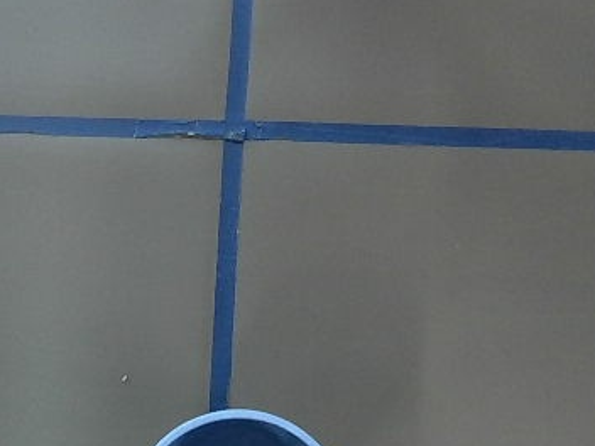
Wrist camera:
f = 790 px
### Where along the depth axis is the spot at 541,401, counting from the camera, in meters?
It's 0.38 meters away.

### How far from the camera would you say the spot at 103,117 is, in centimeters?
Close to 39 centimeters.

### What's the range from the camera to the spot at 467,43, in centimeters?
41 centimeters, roughly.

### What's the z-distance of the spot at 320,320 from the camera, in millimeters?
It's roughly 382 millimeters from the lens.

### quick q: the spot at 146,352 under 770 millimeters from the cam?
Yes

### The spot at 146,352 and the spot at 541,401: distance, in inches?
Around 7 inches.

